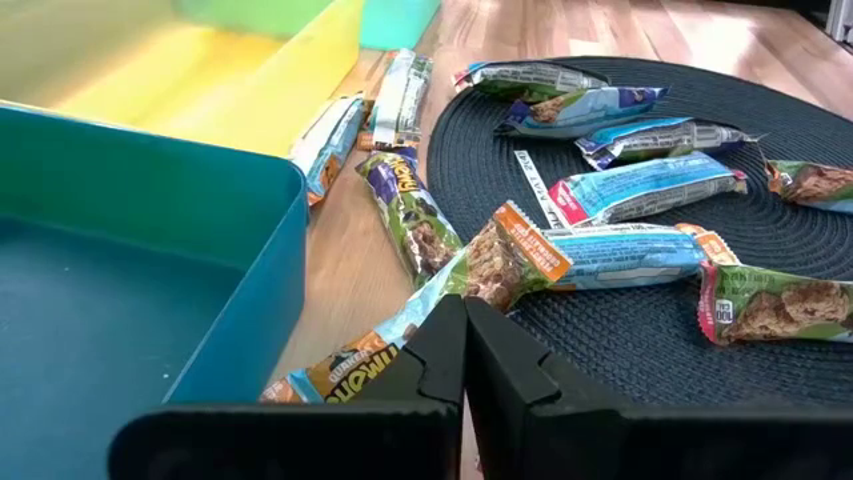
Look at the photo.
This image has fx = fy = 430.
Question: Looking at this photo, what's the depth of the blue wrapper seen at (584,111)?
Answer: 30.3 cm

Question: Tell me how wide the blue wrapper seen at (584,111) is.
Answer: 3.1 cm

